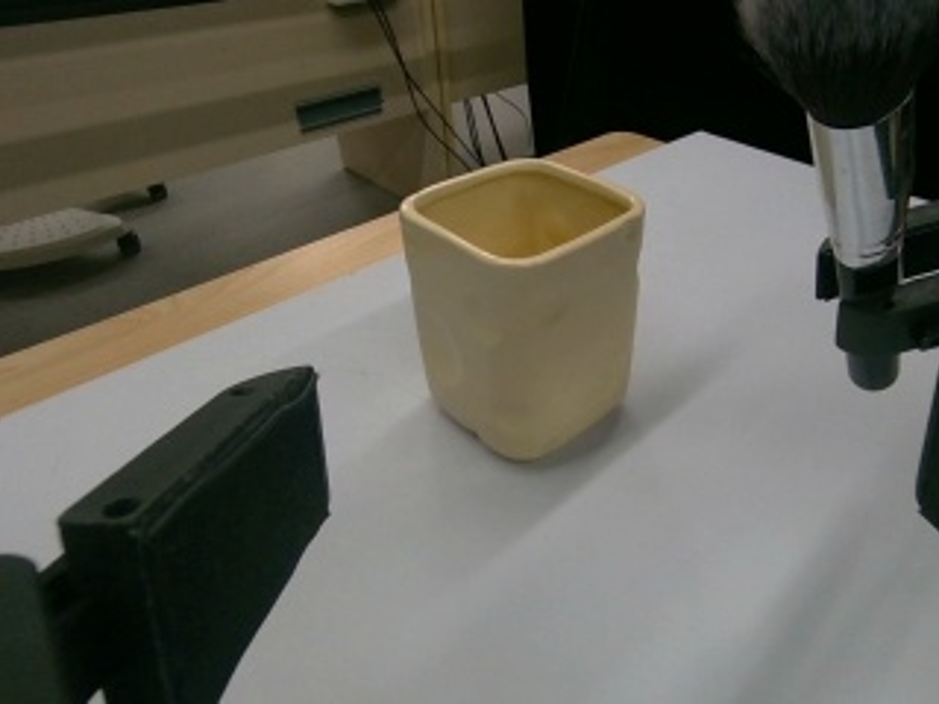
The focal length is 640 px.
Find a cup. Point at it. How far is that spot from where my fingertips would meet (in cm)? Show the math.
Where the fingertips would meet: pixel (607, 394), depth ≈ 11.4 cm
Cup: pixel (517, 230), depth ≈ 31.4 cm
Ahead = object depth - fingertip depth = 31.4 - 11.4 = 20.0 cm
Right of the fingertips ≈ -2.7 cm
Down from the fingertips ≈ -6.7 cm
Straight-line distance = √(ahead² + right² + down²) = √(20.0² + (-2.7)² + (-6.7)²) = 21.3 cm
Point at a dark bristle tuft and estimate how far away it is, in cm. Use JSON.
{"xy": [846, 51], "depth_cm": 10.8}
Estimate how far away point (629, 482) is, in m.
0.29
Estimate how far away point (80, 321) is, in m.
1.44
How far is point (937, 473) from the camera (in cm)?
9.0
